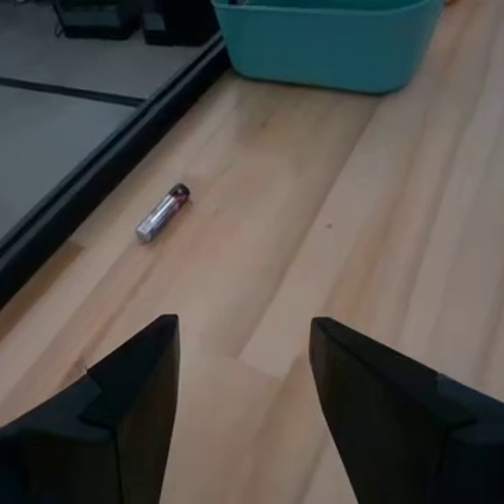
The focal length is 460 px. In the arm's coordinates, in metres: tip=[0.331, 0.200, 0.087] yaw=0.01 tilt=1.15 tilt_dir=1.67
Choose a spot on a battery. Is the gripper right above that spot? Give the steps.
Battery: at (153, 223)
Spot straight below the gripper: (271, 469)
Offset right in the image: about -0.053 m
Offset up in the image: about 0.135 m
Image right, in the arm's axes = (cos(yaw), sin(yaw)) = (cos(0.01), sin(0.01)) = (1.000, 0.010)
Image up, in the arm's axes = (-sin(yaw), cos(yaw)) = (-0.010, 1.000)
Move = offset right * image right + offset up * image up = -0.053 * (1.000, 0.010) + 0.135 * (-0.010, 1.000) = (-0.054, 0.134) m
Target = tip + move = (0.331, 0.200) + (-0.054, 0.134) = (0.277, 0.334) m
Distance to move = sqrt((-0.054)^2 + 0.134^2) = 0.144 m
Lined up (within 0.02 m)? 0.144 >= 0.02, so no
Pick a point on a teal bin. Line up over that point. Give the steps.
Teal bin: at (343, 44)
Spot straight below the gripper: (271, 469)
Offset right in the image: about 0.076 m
Offset up in the image: about 0.239 m
Image right, in the arm's axes = (cos(yaw), sin(yaw)) = (cos(0.01), sin(0.01)) = (1.000, 0.010)
Image up, in the arm's axes = (-sin(yaw), cos(yaw)) = (-0.010, 1.000)
Move = offset right * image right + offset up * image up = 0.076 * (1.000, 0.010) + 0.239 * (-0.010, 1.000) = (0.074, 0.240) m
Target = tip + move = (0.331, 0.200) + (0.074, 0.240) = (0.405, 0.440) m
Distance to move = sqrt(0.074^2 + 0.240^2) = 0.251 m
Already lined up (within 0.02 m)? 0.251 >= 0.02, so no
